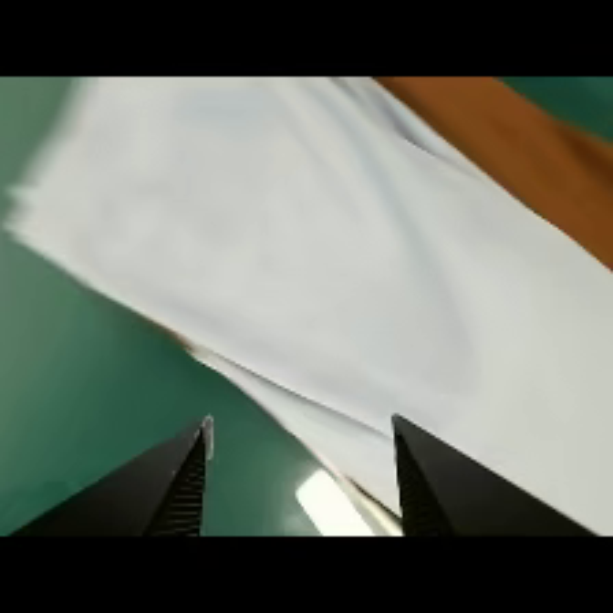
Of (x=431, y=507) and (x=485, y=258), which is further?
(x=485, y=258)

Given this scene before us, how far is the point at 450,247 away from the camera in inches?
16.32

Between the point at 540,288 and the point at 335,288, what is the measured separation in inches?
5.14

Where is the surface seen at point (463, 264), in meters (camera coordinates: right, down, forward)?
(0.130, -0.050, 0.412)

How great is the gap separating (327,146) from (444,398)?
0.615 feet

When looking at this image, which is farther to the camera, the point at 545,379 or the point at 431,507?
the point at 545,379

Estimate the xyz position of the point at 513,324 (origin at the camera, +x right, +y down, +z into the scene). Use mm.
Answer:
(157, -10, 400)

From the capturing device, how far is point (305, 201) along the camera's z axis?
430 mm

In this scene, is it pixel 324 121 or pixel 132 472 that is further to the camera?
pixel 324 121

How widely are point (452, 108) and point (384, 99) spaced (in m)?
0.05

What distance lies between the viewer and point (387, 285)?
414mm

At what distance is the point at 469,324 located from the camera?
15.94 inches

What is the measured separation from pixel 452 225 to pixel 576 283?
0.279 ft

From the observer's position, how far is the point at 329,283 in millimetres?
422

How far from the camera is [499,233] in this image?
0.42m

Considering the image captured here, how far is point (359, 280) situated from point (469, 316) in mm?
74

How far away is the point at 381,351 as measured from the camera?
1.342ft

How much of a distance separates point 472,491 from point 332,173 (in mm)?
336

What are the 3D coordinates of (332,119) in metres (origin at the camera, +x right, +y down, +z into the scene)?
(0.046, -0.153, 0.432)

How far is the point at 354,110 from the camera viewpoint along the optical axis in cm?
43.0

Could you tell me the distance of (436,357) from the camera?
40.2 centimetres
